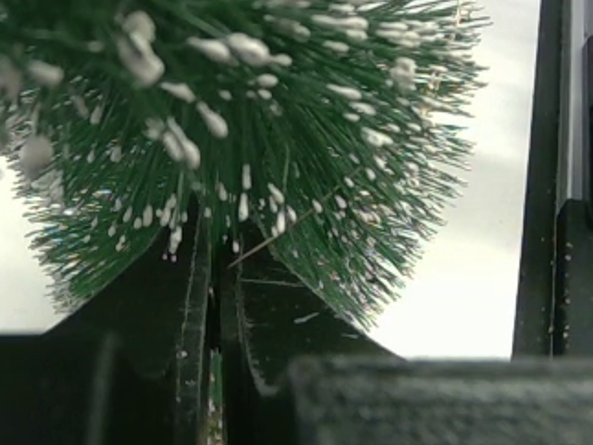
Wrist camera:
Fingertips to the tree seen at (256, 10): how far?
64 mm
